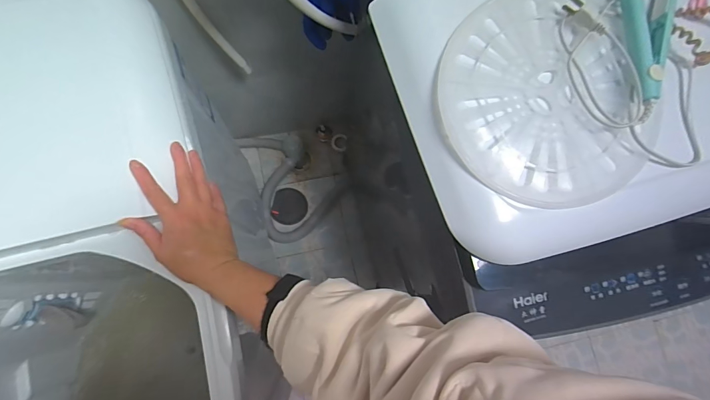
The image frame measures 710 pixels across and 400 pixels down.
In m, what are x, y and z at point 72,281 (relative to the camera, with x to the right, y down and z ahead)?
(-0.539, 0.155, 0.731)

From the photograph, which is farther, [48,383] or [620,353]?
[620,353]

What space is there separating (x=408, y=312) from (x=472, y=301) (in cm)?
15.9

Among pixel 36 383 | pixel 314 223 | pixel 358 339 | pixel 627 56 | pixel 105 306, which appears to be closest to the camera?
pixel 358 339

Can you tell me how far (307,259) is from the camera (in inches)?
49.66

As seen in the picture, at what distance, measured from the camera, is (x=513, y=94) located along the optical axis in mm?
399

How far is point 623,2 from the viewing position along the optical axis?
0.40 m

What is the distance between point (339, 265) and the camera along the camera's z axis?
1.27 m

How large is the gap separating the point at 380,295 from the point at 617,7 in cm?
38.9

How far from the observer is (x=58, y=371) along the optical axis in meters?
0.74

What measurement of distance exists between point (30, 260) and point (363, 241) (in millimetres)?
891

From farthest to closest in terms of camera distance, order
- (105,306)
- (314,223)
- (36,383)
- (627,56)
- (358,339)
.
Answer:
1. (314,223)
2. (105,306)
3. (36,383)
4. (627,56)
5. (358,339)

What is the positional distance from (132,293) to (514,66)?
892 millimetres

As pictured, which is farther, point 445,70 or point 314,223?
point 314,223

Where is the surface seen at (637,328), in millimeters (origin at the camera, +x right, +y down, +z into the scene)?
(960, 436, 1282)

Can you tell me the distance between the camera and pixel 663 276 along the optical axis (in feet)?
1.47

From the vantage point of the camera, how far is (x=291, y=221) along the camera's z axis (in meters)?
1.31

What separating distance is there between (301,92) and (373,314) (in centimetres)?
91.7

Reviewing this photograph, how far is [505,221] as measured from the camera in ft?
1.34

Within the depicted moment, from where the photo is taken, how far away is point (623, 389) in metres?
0.19

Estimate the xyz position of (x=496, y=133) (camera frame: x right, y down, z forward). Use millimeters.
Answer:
(145, -68, 389)

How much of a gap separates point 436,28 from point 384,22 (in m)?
0.06

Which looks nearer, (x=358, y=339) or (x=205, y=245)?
(x=358, y=339)
